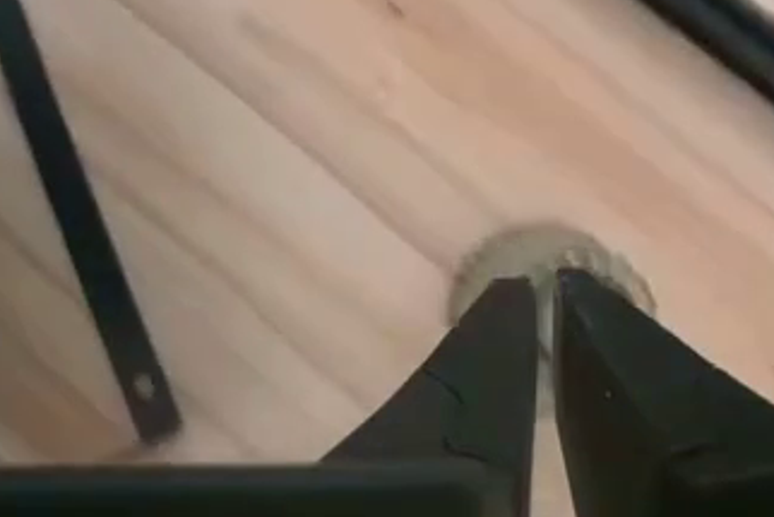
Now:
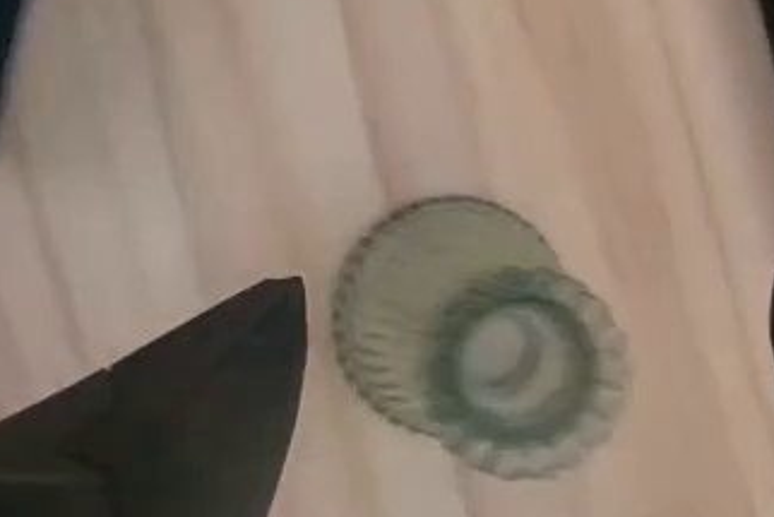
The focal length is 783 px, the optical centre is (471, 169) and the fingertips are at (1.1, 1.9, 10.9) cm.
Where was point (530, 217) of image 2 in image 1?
[548, 220]
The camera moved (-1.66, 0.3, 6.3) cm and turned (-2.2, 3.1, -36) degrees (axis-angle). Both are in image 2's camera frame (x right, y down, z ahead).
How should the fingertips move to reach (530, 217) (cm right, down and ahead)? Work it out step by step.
In image 1: (548, 220)
Lens distortion: small
Without the rotation = (548, 220) rotated by (2.2, -3.1, 36) degrees = (473, 214)
Disparity in x = 473 - 530 = -57 px
Pixels from centre = 473 - 471 = 2 px
Depth = (focal length · move right - pixels from centre · move ahead) / disparity = (783 · (-1.66) - 2 · 6.3) / (-57) = (-1299.78 - 12.6) / (-57) = -1312.38 / (-57) = 23.0 cm
Right of the camera = (x - centre x) · depth / focal length = (530 - 471) · 23.0 / 783 = 1.7 cm
Down from the camera = (y - centre y) · depth / focal length = (217 - 169) · 23.0 / 783 = 1.4 cm
From the fingertips = (right, down, depth) - fingertips = (1.7, 1.4, 23.0) - (1.1, 1.9, 10.9) = (0.6, -0.5, 12.1) cm
Between the fingers? no
